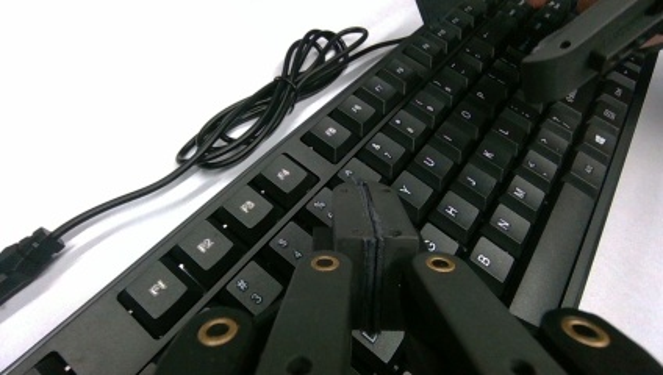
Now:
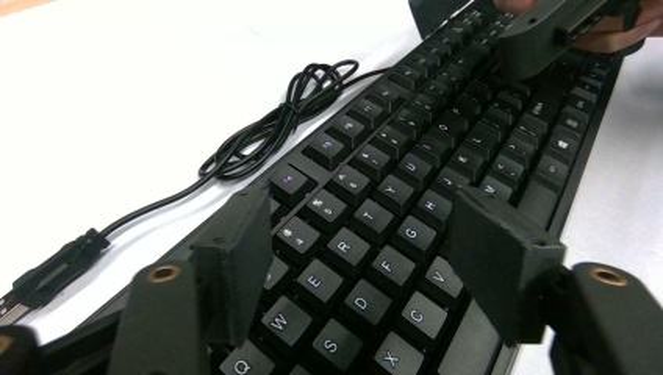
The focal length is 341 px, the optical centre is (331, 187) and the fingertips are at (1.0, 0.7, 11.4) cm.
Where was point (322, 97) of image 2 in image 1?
[325, 71]
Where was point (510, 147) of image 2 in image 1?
[542, 141]
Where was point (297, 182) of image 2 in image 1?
[295, 177]
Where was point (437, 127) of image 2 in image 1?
[458, 113]
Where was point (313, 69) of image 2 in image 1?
[315, 36]
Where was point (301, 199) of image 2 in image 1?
[298, 199]
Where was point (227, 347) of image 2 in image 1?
out of view
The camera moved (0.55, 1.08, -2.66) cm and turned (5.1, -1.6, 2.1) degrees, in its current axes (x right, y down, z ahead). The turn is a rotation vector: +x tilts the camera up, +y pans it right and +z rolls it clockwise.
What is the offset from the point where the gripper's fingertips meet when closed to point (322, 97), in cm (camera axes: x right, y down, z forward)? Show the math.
Match in image 1: (325, 71)
Lens distortion: small
Corrected for the turn = (325, 71) rotated by (-5.1, 1.6, -2.1) degrees = (331, 104)
Disparity in x = 331 - 322 = 9 px, too small to triangulate
Depth ~ 21.6 cm
Right of the camera = (x - centre x) * depth / focal length = (322 - 331) * 21.6 / 341 = -0.6 cm
Down from the camera = (y - centre y) * depth / focal length = (97 - 187) * 21.6 / 341 = -5.7 cm
Offset = (right, down, depth) - fingertips = (-0.6, -5.7, 21.6) - (1.0, 0.7, 11.4) = (-1.6, -6.4, 10.2) cm
Between the fingers? no
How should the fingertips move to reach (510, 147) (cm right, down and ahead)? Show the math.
Match in image 1: (542, 141)
Lens distortion: small
Corrected for the turn = (542, 141) rotated by (-5.1, 1.6, -2.1) degrees = (552, 163)
Disparity in x = 552 - 510 = 42 px
Pixels from centre = 552 - 331 = 221 px
Depth = (focal length * move right - pixels from centre * move ahead) / disparity = (341 * 0.55 - 221 * (-2.66)) / 42 = (187.55 - (-587.86)) / 42 = 775.41 / 42 = 18.5 cm
Right of the camera = (x - centre x) * depth / focal length = (510 - 331) * 18.5 / 341 = 9.7 cm
Down from the camera = (y - centre y) * depth / focal length = (147 - 187) * 18.5 / 341 = -2.2 cm
Offset = (right, down, depth) - fingertips = (9.7, -2.2, 18.5) - (1.0, 0.7, 11.4) = (8.7, -2.9, 7.1) cm
Between the fingers? no
